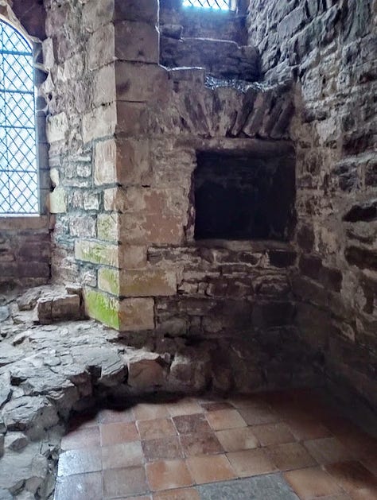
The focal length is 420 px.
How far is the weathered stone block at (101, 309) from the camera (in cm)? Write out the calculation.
Endpoints: (84, 289), (119, 329)
Physical size ≈ 42.6 cm
Size in pixels = sqrt((119 - 84)^2 + (329 - 289)^2) = 53 px
Depth = focal length * physical size / size in pixels = 420 * 42.6 / 53 = 337.6 cm
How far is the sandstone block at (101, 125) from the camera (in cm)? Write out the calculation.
Endpoints: (115, 102), (84, 143)
Physical size ≈ 39.4 cm
Size in pixels = sqrt((115 - 84)^2 + (143 - 102)^2) = 51 px
Depth = focal length * physical size / size in pixels = 420 * 39.4 / 51 = 324.5 cm
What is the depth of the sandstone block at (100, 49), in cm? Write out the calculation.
Endpoints: (111, 23), (90, 70)
Physical size ≈ 37.9 cm
Size in pixels = sqrt((111 - 90)^2 + (70 - 23)^2) = 51 px
Depth = focal length * physical size / size in pixels = 420 * 37.9 / 51 = 312.1 cm
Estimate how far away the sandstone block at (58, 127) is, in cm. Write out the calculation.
Endpoints: (58, 113), (58, 141)
Physical size ≈ 25.7 cm
Size in pixels = 141 - 113 = 28 px
Depth = focal length * physical size / size in pixels = 420 * 25.7 / 28 = 385.5 cm
